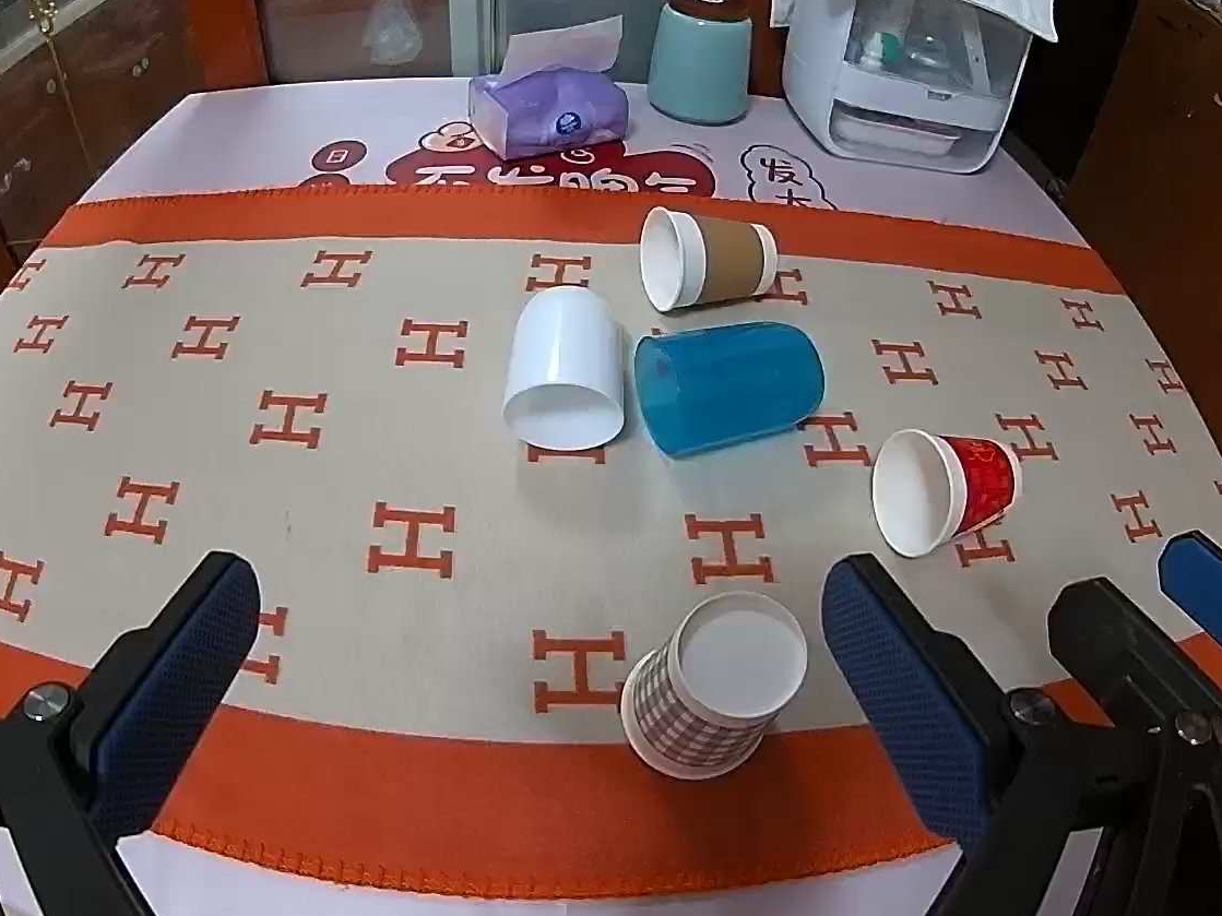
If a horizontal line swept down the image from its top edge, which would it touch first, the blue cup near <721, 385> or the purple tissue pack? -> the purple tissue pack
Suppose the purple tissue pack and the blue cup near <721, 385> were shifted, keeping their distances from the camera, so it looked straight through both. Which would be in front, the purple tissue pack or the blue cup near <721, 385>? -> the blue cup
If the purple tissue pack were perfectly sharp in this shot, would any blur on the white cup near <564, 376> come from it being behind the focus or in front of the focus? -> in front of the focus
